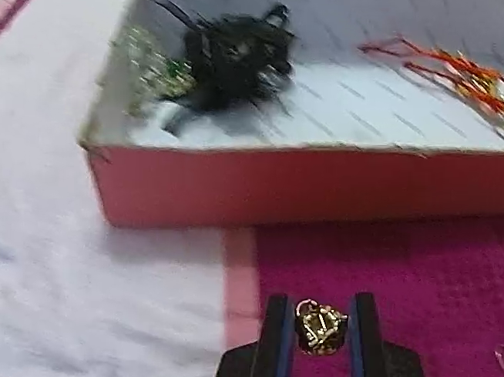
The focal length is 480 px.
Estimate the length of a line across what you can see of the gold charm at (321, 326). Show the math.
True size ≈ 1.4 cm
Opposite edges: (321, 305), (321, 355)
Apparent size = 355 − 305 = 50 px
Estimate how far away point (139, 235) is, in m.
0.19
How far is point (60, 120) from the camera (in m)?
0.23
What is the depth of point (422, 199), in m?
0.20
